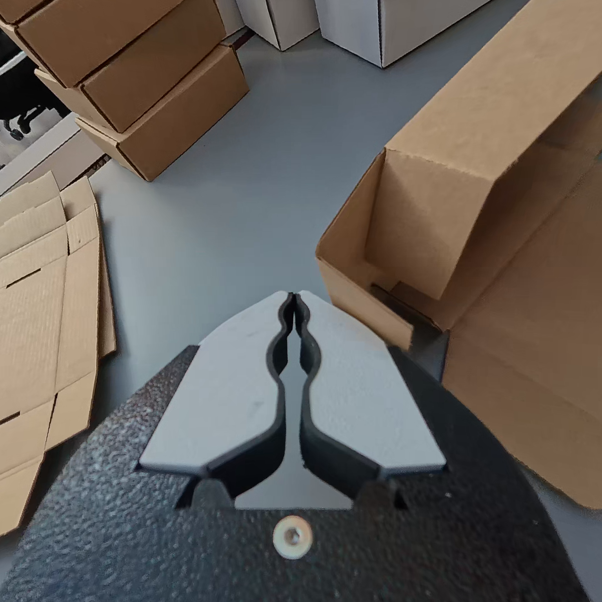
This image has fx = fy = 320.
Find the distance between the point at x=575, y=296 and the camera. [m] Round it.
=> Somewhere near 0.17 m.
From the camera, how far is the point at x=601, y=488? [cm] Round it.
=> Its depth is about 13 cm.
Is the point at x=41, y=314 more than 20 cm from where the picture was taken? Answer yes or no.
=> yes
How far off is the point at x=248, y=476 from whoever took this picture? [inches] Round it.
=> Estimated at 3 in.
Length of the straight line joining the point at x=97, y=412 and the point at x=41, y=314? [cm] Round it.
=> Around 12 cm.
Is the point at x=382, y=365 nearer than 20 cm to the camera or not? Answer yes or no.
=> yes
